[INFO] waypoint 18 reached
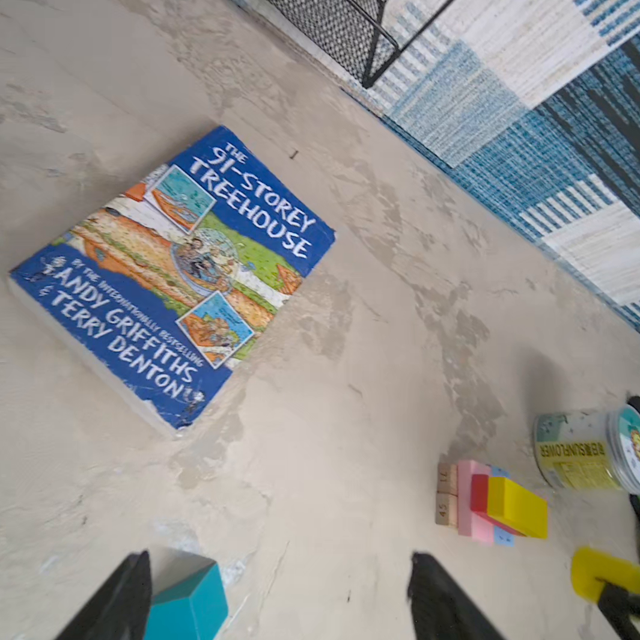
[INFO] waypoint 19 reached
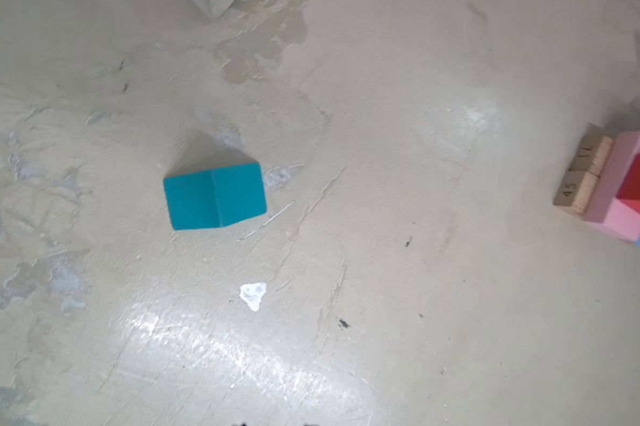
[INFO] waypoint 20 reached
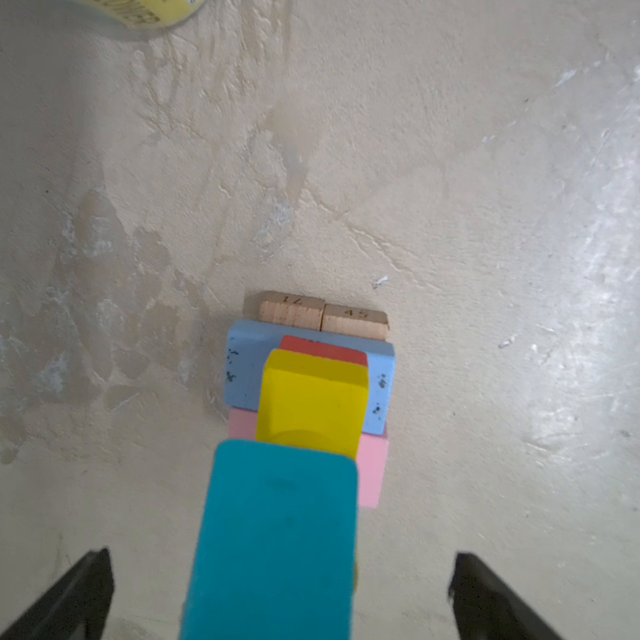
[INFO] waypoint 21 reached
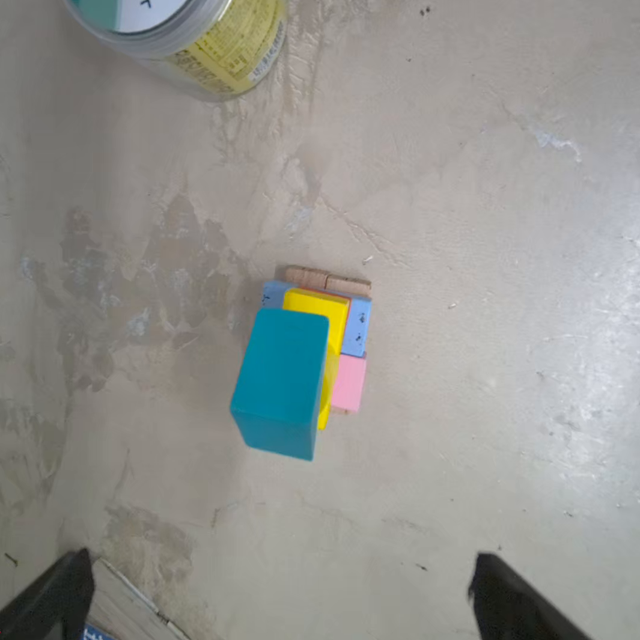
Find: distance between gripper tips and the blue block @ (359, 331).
about 13.4 cm
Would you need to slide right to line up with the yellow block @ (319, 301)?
yes
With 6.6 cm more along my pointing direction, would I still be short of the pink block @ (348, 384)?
yes
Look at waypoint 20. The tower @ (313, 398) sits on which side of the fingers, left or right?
right
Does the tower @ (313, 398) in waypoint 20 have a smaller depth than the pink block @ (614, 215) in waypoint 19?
yes
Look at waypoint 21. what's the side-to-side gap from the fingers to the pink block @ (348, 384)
3.9 cm to the right
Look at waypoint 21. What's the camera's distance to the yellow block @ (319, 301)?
about 18.9 cm
